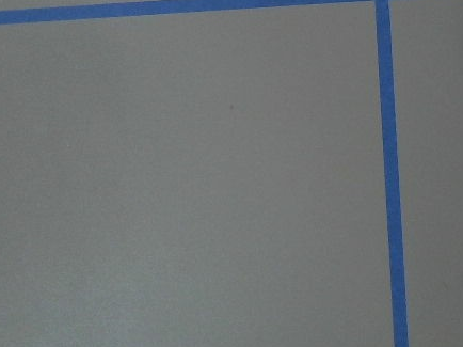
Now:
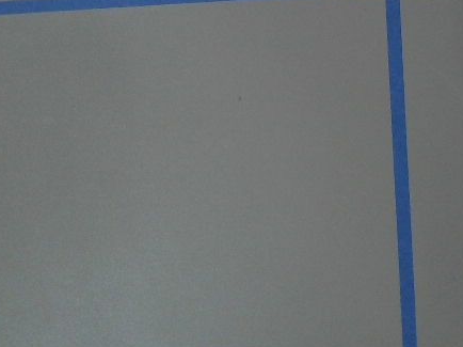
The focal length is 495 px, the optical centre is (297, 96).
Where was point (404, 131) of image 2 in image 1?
[395, 139]
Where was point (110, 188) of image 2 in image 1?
[103, 196]
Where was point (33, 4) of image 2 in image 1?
[26, 14]
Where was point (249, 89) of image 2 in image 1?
[241, 97]
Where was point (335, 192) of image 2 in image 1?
[327, 199]
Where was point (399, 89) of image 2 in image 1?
[390, 96]
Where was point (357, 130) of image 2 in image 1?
[349, 138]
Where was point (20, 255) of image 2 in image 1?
[13, 264]
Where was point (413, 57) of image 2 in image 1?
[403, 65]
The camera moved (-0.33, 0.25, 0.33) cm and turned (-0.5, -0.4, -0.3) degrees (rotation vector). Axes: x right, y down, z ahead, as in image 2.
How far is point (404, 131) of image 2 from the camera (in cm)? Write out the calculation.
In image 1: (395, 139)
Lens distortion: small
Without the rotation = (395, 139) rotated by (0.5, 0.4, 0.3) degrees = (398, 135)
Disparity in x = 398 - 404 = -6 px, too small to triangulate
Depth by eye ≈ 34.8 cm
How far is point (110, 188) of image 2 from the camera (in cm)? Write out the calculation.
In image 1: (103, 196)
Lens distortion: small
Without the rotation = (103, 196) rotated by (0.5, 0.4, 0.3) degrees = (107, 190)
Disparity in x = 107 - 110 = -3 px, too small to triangulate
Depth by eye ≈ 36.1 cm
